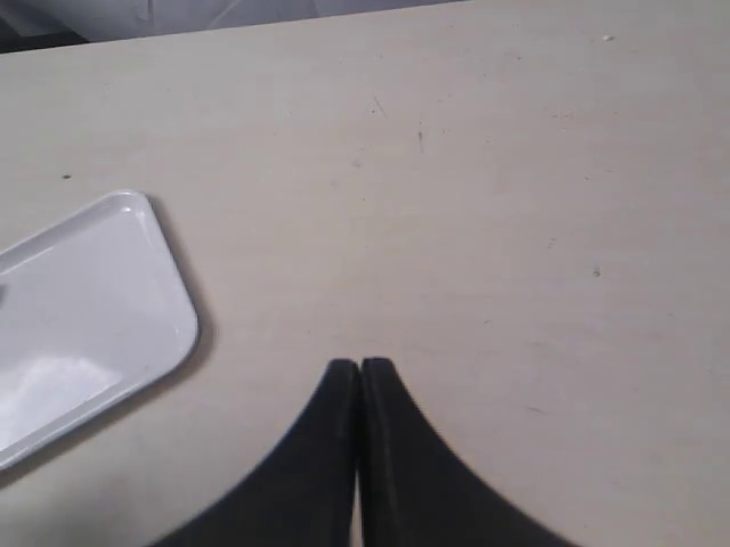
Input: distance between the point at (315, 426) and the point at (720, 495)? (in inches) Round it.
Output: approximately 12 in
Input: Estimate depth: the point at (720, 495). (in inches) Round it.
Output: approximately 12 in
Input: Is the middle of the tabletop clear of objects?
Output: Yes, it's clear
Input: Which is further off, the point at (315, 426) or the point at (683, 124)?
Output: the point at (683, 124)
Input: Work out how far the tray at (81, 319) is from the camera's viewpoint. (in inches) Round it.
Output: approximately 18 in
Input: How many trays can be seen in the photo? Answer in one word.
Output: One
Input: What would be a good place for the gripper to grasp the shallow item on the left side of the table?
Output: By its raised rim
